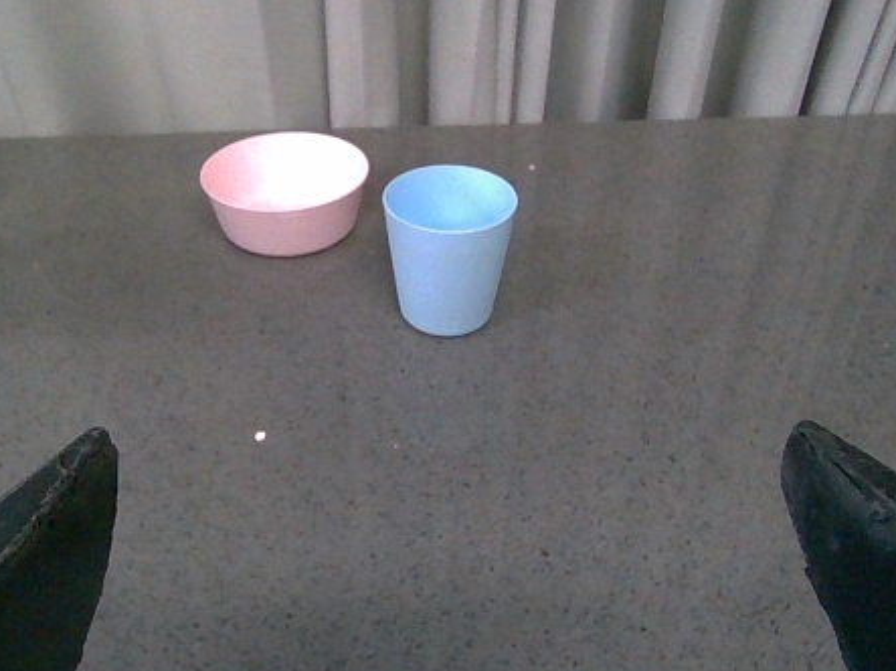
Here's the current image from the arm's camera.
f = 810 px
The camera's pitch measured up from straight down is 51 degrees.
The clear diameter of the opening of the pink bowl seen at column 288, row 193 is 0.119 m.
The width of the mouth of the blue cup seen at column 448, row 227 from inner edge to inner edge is 0.073 m.
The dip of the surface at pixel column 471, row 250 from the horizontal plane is 80 degrees.
